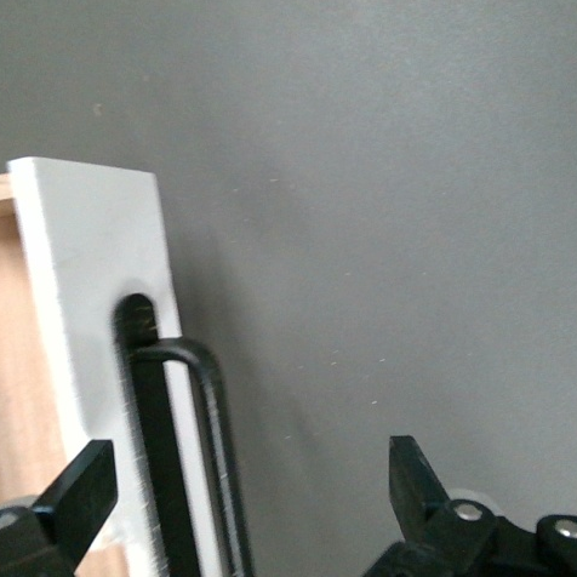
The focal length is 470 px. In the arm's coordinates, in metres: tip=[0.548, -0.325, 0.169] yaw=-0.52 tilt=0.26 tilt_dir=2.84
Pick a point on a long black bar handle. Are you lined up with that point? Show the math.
Long black bar handle: at (181, 349)
Spot straight below the gripper: (332, 341)
Error right in the picture ≈ -0.038 m
Error up in the picture ≈ 0.035 m
Picture right, in the arm's axes = (cos(yaw), sin(yaw)) = (cos(-0.52), sin(-0.52)) = (0.868, -0.497)
Picture up, in the arm's axes = (-sin(yaw), cos(yaw)) = (0.497, 0.868)
Move = error right * picture right + error up * picture up = -0.038 * (0.868, -0.497) + 0.035 * (0.497, 0.868) = (-0.016, 0.049) m
Goal = tip + move = (0.548, -0.325) + (-0.016, 0.049) = (0.532, -0.276) m
Distance to move = sqrt((-0.016)^2 + 0.049^2) = 0.052 m
Lined up (within 0.02 m)? 0.052 >= 0.02, so no
